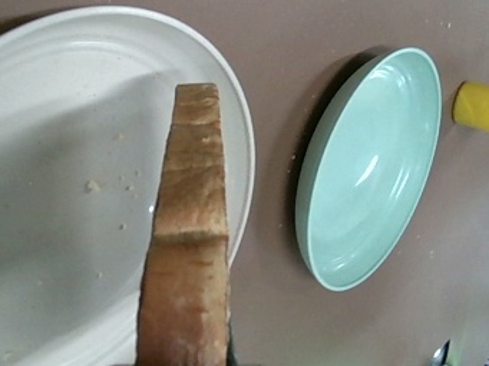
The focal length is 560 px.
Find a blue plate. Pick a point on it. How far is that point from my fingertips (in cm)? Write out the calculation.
Where the fingertips would meet: at (190, 342), depth ≈ 16.4 cm
Blue plate: at (372, 147), depth ≈ 46.4 cm
Forward = object depth - fingertip depth = 46.4 - 16.4 = 30.0 cm
Right of the fingertips ≈ 13.3 cm
Down from the fingertips ≈ -5.0 cm
Straight-line distance = sqrt(forward^2 + right^2 + down^2) = sqrt(30.0^2 + 13.3^2 + (-5.0)^2) = 33.2 cm
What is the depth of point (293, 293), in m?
0.448
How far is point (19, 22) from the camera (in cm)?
21.4
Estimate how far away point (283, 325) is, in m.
0.451
